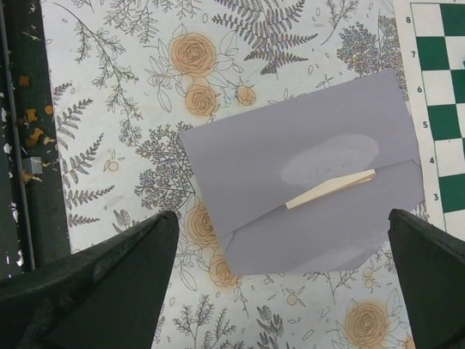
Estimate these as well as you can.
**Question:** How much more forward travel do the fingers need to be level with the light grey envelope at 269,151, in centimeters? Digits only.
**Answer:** 14.6

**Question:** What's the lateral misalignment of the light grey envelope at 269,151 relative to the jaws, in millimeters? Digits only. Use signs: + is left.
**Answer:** 13

